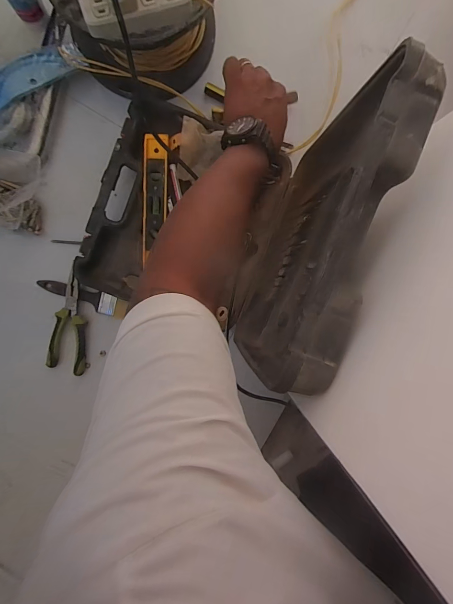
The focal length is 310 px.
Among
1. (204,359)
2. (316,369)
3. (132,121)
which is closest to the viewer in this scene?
(204,359)

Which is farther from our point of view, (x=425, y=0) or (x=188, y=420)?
(x=425, y=0)

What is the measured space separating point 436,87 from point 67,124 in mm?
600

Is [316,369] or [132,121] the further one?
[132,121]

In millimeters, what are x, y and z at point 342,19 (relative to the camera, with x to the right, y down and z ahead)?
(214, -520, 573)

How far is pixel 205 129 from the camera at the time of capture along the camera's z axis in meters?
0.52

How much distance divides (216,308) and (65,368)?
1.080 ft

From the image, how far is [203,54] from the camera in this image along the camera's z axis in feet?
1.86

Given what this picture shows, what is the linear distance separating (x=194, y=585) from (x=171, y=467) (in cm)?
5.0

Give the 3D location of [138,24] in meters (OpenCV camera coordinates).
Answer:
(-0.120, -0.378, 0.424)

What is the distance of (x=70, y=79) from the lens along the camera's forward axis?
23.06 inches

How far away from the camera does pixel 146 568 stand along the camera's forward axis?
0.432 feet

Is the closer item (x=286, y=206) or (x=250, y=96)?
(x=250, y=96)

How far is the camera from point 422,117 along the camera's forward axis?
0.27 meters

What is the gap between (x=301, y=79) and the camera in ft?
2.13

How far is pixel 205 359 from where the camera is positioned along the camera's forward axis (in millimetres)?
228

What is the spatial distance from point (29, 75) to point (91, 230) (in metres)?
0.27

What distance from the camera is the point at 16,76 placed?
20.25 inches

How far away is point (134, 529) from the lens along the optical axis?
0.461 ft

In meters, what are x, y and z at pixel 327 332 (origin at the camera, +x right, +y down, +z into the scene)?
(0.088, 0.027, 0.272)

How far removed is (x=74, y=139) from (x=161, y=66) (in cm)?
22.0

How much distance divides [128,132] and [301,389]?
495mm

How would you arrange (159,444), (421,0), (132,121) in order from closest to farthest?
(159,444)
(132,121)
(421,0)
